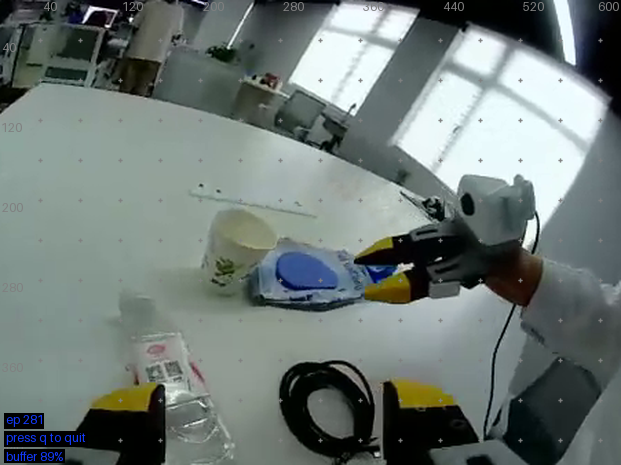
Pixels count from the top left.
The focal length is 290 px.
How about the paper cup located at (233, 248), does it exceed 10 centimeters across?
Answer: no
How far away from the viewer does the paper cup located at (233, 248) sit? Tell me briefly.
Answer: That's 28.5 centimeters.
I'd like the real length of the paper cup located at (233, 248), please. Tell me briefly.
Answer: Roughly 9.1 centimeters at its longest.
